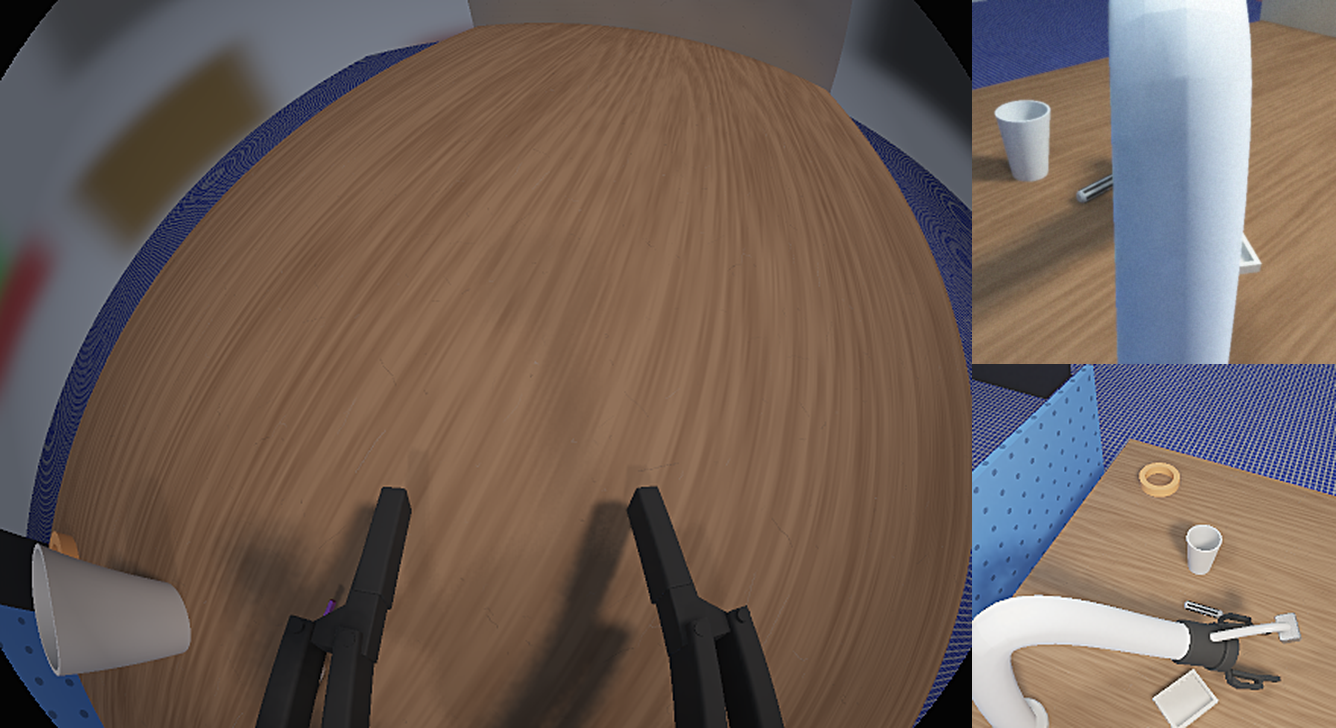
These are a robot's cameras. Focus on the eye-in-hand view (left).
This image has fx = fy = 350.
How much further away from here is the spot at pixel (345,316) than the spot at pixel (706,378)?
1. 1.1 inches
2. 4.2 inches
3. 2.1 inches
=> 3
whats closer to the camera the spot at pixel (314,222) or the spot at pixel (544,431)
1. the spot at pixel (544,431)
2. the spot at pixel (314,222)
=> 1
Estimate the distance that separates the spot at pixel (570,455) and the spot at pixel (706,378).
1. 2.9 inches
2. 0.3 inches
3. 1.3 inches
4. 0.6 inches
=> 1
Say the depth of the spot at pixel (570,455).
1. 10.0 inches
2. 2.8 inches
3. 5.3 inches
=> 3
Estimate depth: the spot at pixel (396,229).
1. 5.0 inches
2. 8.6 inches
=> 2
